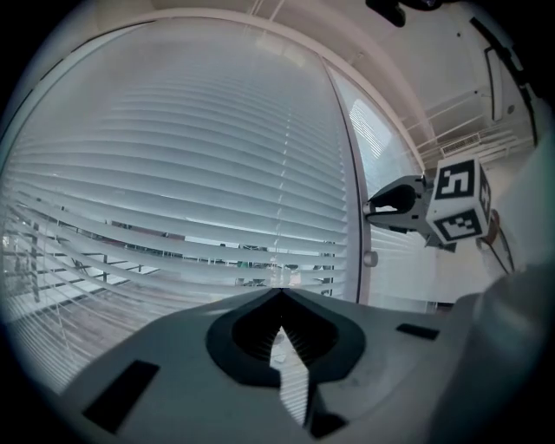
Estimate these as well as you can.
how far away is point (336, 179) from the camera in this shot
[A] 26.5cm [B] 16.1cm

A

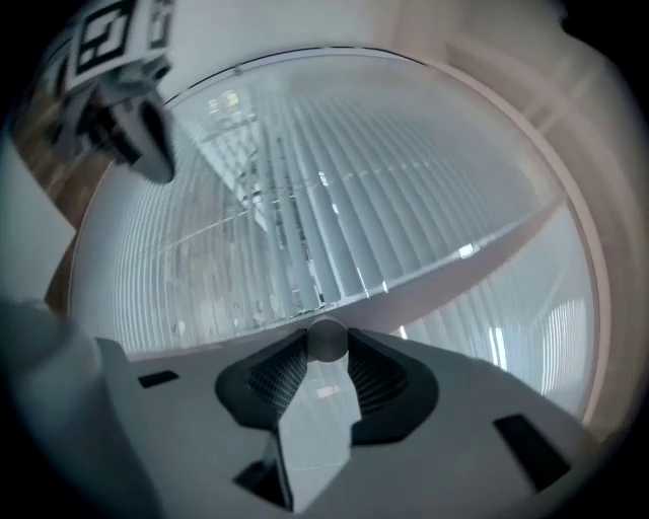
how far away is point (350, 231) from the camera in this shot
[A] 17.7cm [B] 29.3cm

A

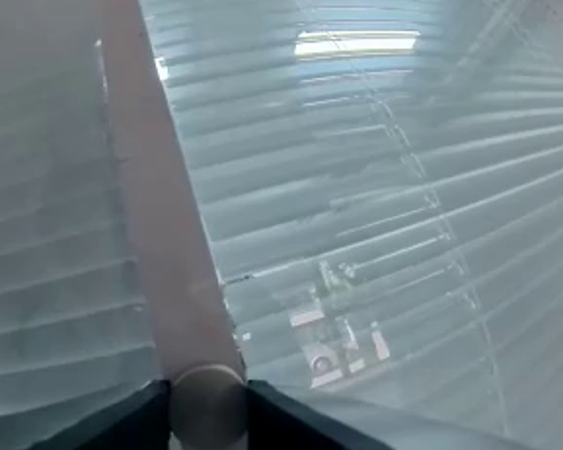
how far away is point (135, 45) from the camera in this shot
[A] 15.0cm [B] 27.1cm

A

